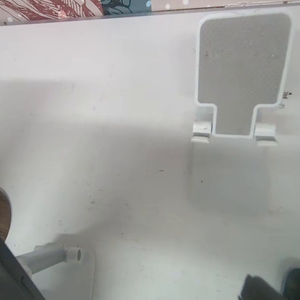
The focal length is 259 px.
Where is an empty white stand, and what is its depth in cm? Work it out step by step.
Position in the image: (243, 75)
Endpoints: (240, 138), (247, 10)
Apparent span = sqrt((247 - 240)^2 + (138 - 10)^2) = 128 px
True span: about 9.5 cm
Distance from the camera = focal length * true span / apparent span = 259 * 9.5 / 128 = 19.2 cm
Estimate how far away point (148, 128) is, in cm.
30.4
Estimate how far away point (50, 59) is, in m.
0.407
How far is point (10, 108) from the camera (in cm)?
37.7
